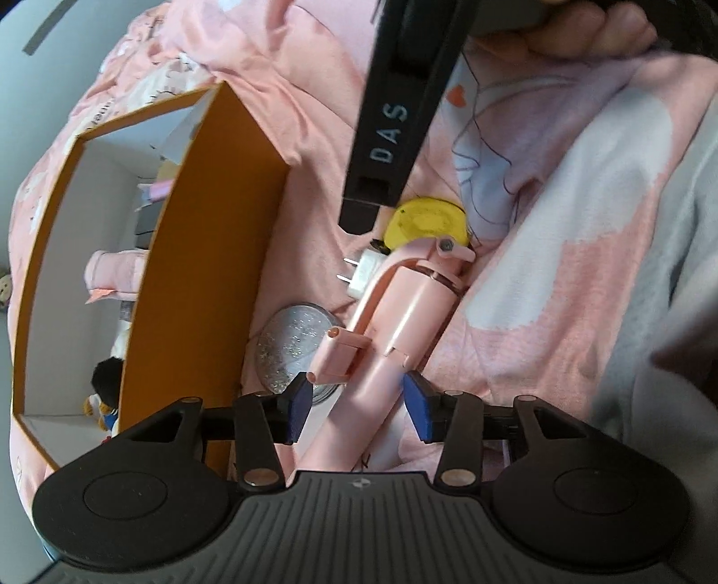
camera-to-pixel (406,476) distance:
6.2cm.
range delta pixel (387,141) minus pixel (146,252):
-11.3cm.
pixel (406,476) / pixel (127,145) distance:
35.7cm.
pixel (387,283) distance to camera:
16.6cm.
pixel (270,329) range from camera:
23.9cm.
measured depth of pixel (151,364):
15.8cm.
